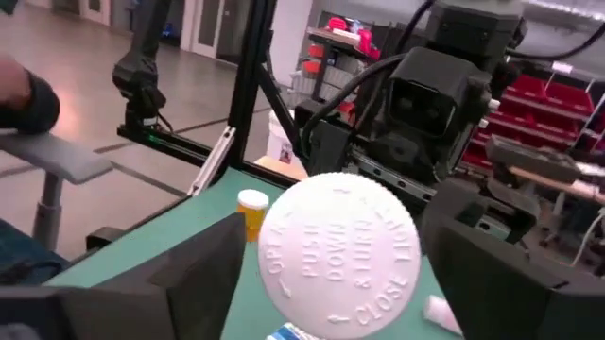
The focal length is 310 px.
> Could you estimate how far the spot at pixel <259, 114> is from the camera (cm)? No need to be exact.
412 cm
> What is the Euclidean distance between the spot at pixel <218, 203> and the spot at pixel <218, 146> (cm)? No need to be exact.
11 cm
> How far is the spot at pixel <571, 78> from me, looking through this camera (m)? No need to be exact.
3.48 m
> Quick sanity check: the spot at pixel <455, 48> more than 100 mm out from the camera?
Yep
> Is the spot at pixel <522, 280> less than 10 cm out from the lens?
Yep
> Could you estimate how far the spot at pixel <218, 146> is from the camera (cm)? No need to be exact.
57 cm
